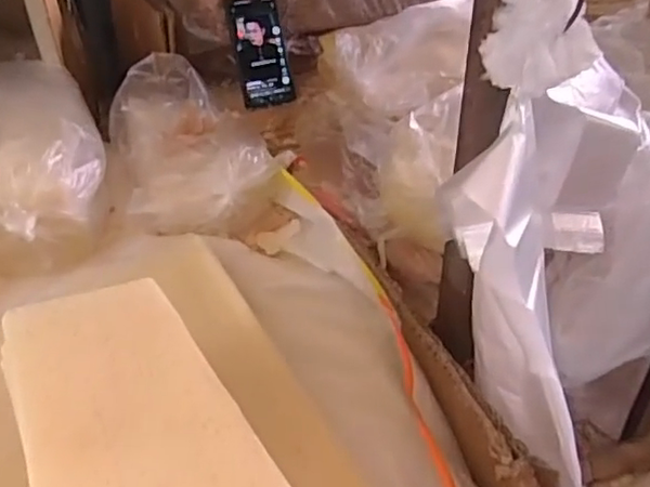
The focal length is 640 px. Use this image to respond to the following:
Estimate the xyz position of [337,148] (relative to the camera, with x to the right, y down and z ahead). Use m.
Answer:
(0.013, -0.117, 0.793)

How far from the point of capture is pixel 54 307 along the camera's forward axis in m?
0.444

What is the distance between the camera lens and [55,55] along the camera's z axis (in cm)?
83.7

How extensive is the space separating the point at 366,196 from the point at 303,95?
10.80 inches

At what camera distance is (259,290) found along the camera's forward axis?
65.7 cm

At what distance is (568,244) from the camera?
44.5cm

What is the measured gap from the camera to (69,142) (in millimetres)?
690

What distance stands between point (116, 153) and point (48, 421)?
51.3cm

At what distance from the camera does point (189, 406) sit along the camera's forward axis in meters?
0.391

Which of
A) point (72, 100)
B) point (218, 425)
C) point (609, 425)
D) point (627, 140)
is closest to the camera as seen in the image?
point (218, 425)

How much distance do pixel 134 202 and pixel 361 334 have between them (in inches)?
11.51

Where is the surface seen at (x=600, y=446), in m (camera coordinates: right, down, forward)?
(0.404, 0.299, 1.010)

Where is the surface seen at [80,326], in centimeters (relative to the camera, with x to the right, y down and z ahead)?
(-16.7, 5.6, 43.0)

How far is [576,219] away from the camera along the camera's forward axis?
1.459ft

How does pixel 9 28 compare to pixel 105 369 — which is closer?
pixel 105 369

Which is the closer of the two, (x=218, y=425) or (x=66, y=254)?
(x=218, y=425)

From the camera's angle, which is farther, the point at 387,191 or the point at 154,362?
the point at 387,191

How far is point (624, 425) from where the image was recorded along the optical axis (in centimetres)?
106.1

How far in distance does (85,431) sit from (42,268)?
1.229ft

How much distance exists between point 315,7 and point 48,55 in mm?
389

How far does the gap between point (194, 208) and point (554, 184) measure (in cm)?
39.9

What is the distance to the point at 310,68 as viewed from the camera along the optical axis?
97.7 cm

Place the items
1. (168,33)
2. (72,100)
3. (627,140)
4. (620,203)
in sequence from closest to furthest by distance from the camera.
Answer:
(627,140) < (620,203) < (72,100) < (168,33)
